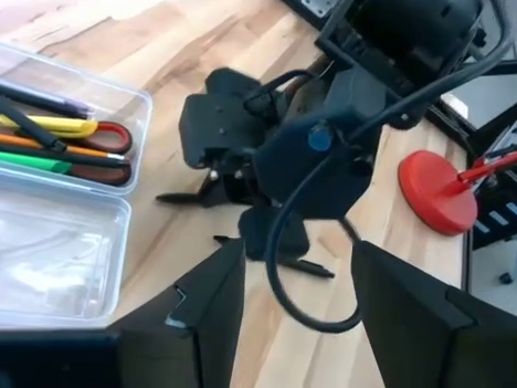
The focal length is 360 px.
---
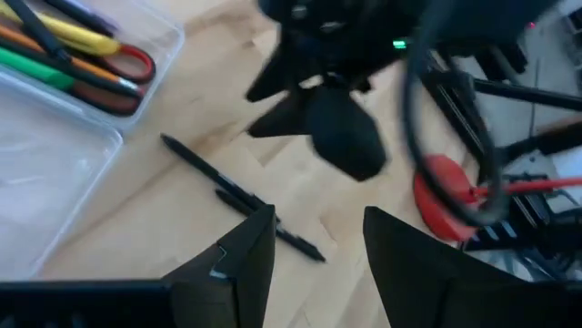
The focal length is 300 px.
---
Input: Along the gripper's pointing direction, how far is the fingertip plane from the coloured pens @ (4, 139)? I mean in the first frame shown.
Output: The approach depth from the fingertips to the coloured pens @ (4, 139) is about 22 cm.
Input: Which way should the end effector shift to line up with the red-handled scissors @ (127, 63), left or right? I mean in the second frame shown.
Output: In the photo, the red-handled scissors @ (127, 63) are found to the left of the gripper.
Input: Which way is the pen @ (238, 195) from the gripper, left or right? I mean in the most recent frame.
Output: The lateral correction needed for the pen @ (238, 195) is to the left.
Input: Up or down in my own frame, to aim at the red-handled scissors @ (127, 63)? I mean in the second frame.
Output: As shown by the wrist cam, the gripper reaches the red-handled scissors @ (127, 63) in aim by moving up.
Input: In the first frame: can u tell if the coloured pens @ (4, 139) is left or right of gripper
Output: Relative to the end effector, the coloured pens @ (4, 139) falls on the left.
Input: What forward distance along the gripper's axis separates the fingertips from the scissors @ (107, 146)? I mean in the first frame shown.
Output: The approach-axis offset between the TCP and the scissors @ (107, 146) is 27 cm.
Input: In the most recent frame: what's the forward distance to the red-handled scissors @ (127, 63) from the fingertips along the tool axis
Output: The forward distance from the fingertips along the approach axis to the red-handled scissors @ (127, 63) is 22 cm.
